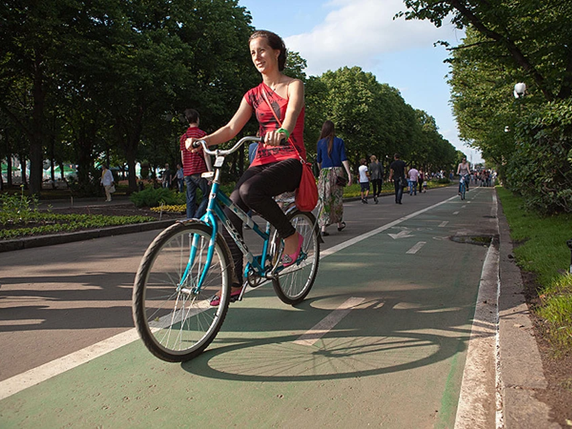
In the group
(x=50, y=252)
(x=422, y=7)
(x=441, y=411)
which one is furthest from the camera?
(x=422, y=7)

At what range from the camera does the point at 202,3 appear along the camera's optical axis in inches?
1220

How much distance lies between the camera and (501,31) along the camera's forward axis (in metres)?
13.4

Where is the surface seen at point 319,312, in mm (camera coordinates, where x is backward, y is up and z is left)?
(-4347, -822, -280)

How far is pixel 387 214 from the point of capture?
49.9 ft

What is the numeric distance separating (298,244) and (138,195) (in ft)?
40.9

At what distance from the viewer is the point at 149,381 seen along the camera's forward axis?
114 inches

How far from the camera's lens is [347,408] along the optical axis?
2610 mm

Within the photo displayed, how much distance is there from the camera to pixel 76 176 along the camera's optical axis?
1106 inches

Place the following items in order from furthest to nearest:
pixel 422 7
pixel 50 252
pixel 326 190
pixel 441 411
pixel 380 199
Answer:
pixel 380 199 → pixel 422 7 → pixel 326 190 → pixel 50 252 → pixel 441 411

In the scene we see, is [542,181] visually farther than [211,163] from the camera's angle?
Yes

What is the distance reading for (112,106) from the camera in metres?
25.1

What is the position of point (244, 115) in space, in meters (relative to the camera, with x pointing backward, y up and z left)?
(-4.00, 0.76, 0.32)

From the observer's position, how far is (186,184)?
9381 millimetres

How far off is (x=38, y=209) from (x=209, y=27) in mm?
20009

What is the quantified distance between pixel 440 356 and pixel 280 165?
1.68m

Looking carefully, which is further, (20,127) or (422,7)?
(20,127)

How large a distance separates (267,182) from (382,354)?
138 centimetres

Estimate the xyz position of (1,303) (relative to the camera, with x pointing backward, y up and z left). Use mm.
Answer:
(-4633, -791, 2530)

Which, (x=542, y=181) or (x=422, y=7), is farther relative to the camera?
(x=422, y=7)

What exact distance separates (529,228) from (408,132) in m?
67.4

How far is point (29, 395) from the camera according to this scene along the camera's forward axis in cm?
268

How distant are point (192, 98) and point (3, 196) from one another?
18.9 m
